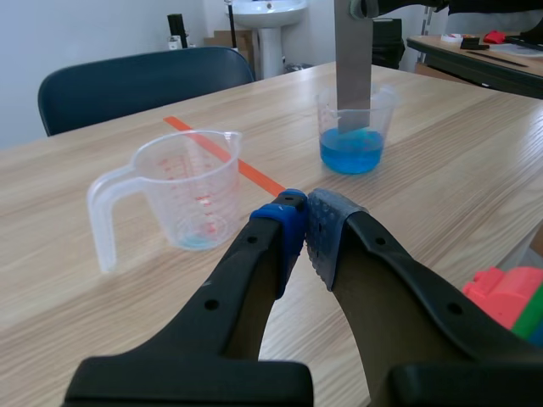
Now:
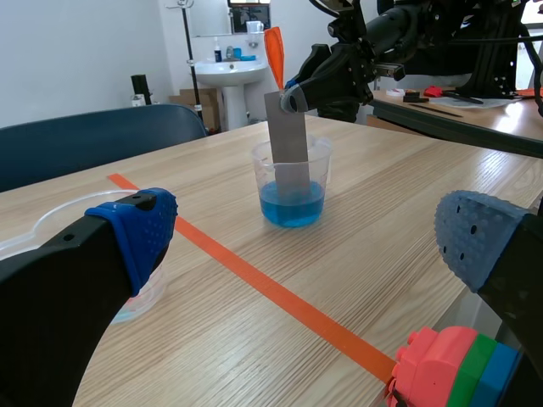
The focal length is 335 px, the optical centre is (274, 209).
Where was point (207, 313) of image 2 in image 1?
hidden
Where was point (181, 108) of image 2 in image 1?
[229, 51]
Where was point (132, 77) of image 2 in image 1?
[169, 17]
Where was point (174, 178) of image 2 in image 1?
[229, 122]
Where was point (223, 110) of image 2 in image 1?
[258, 54]
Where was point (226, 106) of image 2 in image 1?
[262, 50]
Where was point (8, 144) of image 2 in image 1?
[71, 85]
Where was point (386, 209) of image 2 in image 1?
[443, 161]
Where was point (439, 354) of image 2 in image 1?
[509, 288]
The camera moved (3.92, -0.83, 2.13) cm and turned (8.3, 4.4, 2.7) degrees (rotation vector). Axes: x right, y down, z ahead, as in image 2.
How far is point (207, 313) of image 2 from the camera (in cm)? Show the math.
In image 1: hidden, so can't triangulate
Depth by eye ≈ 28.0 cm
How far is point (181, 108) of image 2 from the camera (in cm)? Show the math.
In image 1: (229, 51)
Lens distortion: small
Without the rotation = (229, 51) rotated by (-8.3, -4.4, -2.7) degrees = (200, 108)
Disparity in x = 200 − 181 = 19 px
Pixels from centre = 200 − 274 = -74 px
Depth = (focal length × move right − pixels from centre × move ahead) ÷ disparity = (335 × 3.92 − (-74) × 2.13) ÷ 19 = (1313.2 − (-157.62)) ÷ 19 = 1470.82 ÷ 19 = 77.4 cm
